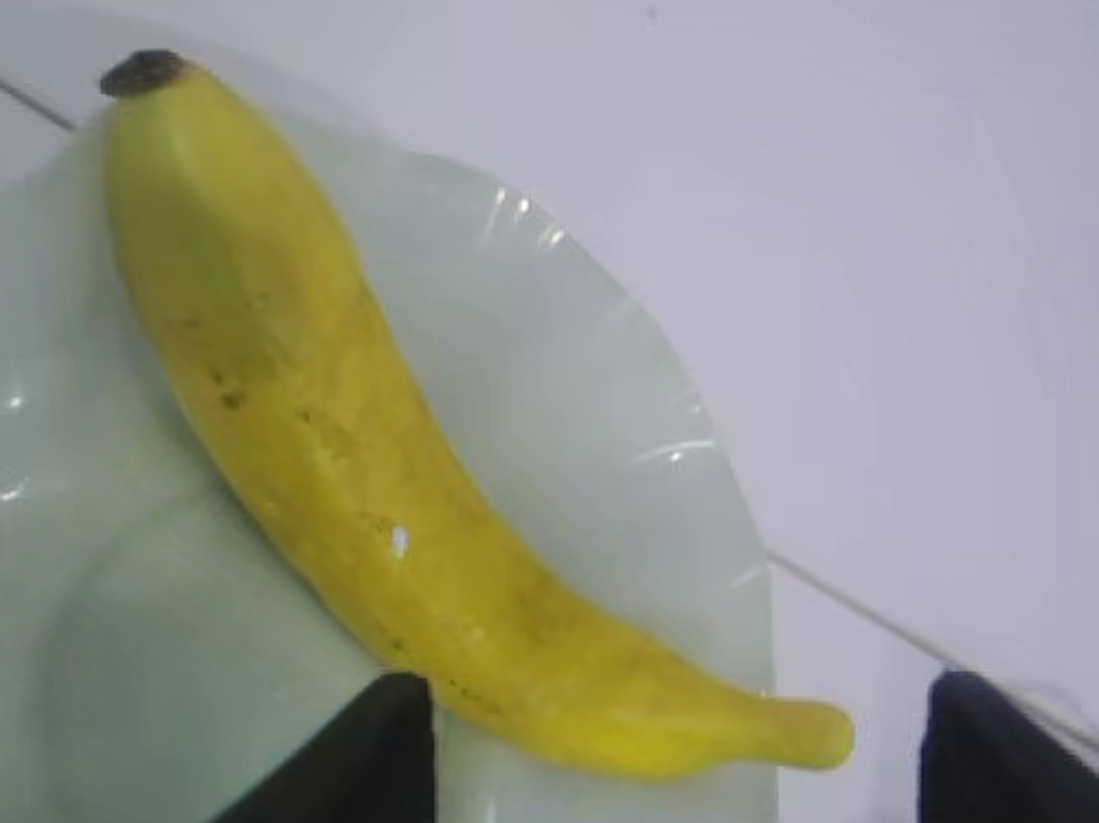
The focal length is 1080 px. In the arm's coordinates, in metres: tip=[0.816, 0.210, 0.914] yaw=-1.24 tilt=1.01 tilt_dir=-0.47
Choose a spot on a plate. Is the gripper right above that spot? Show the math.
Plate: at (145, 657)
Spot straight below the gripper: (130, 750)
Offset right in the image ≈ 0.000 m
Offset up in the image ≈ 0.017 m
Image right, in the arm's axes = (cos(yaw), sin(yaw)) = (cos(-1.24), sin(-1.24)) = (0.325, -0.946)
Image up, in the arm's axes = (-sin(yaw), cos(yaw)) = (0.946, 0.325)
Move = offset right × image right + offset up × image up = 0.000 × (0.325, -0.946) + 0.017 × (0.946, 0.325) = (0.016, 0.006) m
Target = tip + move = (0.816, 0.210) + (0.016, 0.006) = (0.832, 0.216) m
Length of the move = √(0.016² + 0.006²) = 0.017 m
Lined up (within 0.02 m)? 0.017 < 0.02, so yes
